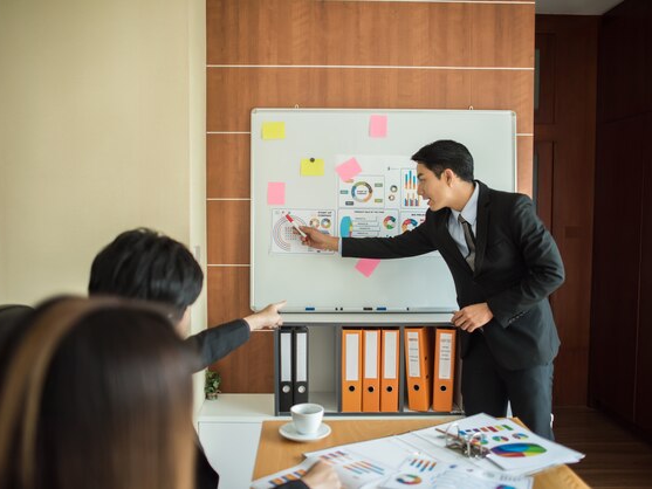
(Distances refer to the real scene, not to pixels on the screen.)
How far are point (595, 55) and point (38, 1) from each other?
351 centimetres

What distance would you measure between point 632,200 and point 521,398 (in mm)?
2114

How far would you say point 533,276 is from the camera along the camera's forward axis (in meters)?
2.16

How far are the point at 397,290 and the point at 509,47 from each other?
4.41 ft

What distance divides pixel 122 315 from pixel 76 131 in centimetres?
218

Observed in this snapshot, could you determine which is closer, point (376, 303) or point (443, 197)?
point (443, 197)

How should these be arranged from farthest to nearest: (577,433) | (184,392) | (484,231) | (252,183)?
(577,433), (252,183), (484,231), (184,392)

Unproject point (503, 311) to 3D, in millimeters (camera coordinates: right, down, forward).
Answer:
(664, 251, 2191)

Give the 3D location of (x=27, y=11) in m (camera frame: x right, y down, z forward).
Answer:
(-1.30, -1.02, 2.52)

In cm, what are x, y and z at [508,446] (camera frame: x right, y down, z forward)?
(42, 47, 137)

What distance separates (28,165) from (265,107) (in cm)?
112

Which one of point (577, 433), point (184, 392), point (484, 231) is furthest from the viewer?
point (577, 433)

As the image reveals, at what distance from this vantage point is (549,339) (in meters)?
2.25

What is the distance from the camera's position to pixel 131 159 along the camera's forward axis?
2.52 meters

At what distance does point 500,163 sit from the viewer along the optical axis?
2.92 meters

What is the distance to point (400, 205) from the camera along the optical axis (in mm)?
2905

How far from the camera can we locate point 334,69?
9.55ft

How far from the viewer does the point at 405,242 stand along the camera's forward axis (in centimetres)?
267

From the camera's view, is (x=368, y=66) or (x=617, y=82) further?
(x=617, y=82)

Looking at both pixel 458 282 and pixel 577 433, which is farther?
pixel 577 433

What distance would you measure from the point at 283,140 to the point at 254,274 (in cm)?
67

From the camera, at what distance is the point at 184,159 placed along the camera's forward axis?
8.25 feet

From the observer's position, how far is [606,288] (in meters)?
4.02
